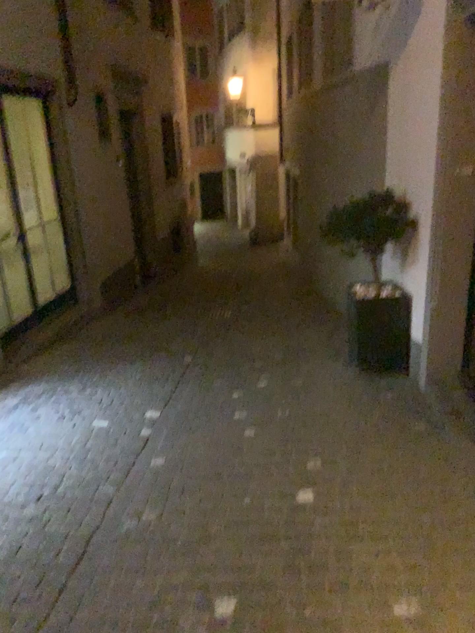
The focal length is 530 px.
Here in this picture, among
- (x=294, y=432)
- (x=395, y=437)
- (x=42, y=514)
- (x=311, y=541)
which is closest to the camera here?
(x=311, y=541)

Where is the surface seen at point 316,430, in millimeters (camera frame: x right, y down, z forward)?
(558, 840, 3660)

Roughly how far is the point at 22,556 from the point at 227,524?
0.95 meters

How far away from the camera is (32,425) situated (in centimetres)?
369

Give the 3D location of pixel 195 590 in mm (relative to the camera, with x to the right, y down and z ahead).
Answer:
(-168, 1153, 2156)

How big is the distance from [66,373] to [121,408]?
2.96 ft

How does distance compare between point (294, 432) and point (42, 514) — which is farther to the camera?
point (294, 432)

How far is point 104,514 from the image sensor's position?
2.75 meters

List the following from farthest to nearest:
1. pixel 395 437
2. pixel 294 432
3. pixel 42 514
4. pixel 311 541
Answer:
1. pixel 294 432
2. pixel 395 437
3. pixel 42 514
4. pixel 311 541

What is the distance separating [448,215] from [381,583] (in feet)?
7.52

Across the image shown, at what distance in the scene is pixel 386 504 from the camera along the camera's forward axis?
2715mm

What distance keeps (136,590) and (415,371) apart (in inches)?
98.7

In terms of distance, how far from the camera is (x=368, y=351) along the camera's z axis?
4359mm

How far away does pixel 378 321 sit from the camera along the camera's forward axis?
4305mm

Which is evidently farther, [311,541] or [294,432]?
[294,432]

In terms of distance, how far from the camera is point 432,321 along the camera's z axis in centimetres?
362

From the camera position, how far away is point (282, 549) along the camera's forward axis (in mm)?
2365

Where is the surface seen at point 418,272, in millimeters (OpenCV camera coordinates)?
(1272, -263, 3686)

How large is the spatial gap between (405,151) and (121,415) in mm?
2954

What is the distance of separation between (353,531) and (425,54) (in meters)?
3.08

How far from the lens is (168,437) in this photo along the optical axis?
12.0 feet

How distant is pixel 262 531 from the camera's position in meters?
2.50
